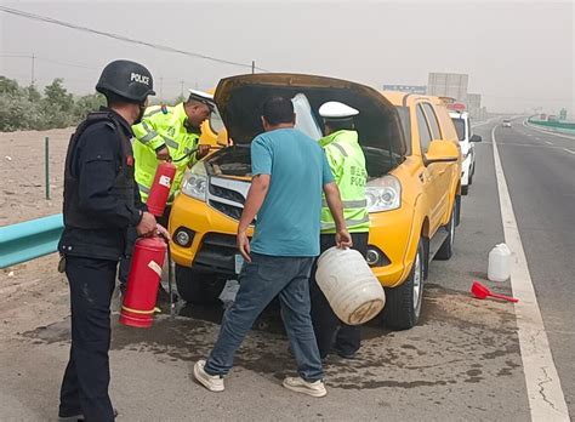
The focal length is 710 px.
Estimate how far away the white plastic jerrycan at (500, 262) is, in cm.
713.3
